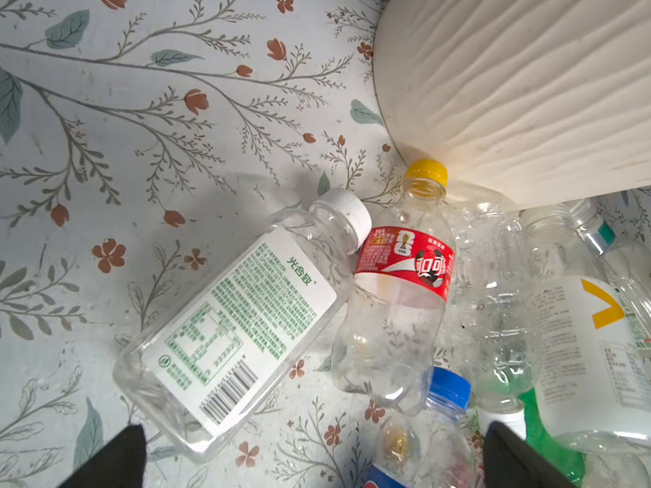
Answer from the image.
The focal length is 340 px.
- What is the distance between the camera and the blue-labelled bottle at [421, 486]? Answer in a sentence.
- The distance between the lens and the blue-labelled bottle at [421, 486] is 19.5 cm.
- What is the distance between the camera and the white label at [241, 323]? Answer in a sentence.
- The distance between the lens and the white label at [241, 323] is 17.5 cm.
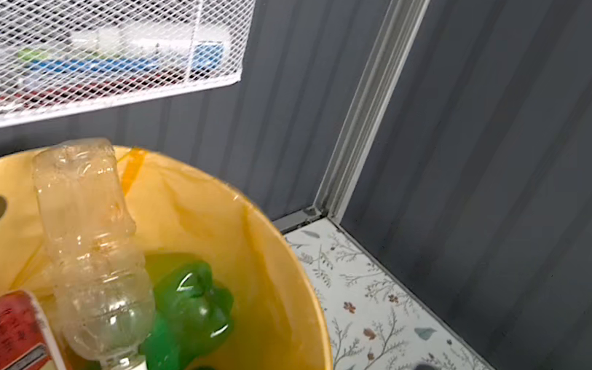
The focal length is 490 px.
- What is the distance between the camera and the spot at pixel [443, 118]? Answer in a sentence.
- The distance between the lens and the spot at pixel [443, 118] is 75.6 cm.
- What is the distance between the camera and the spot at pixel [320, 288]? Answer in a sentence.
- The distance between the lens and the spot at pixel [320, 288] is 75.0 cm.
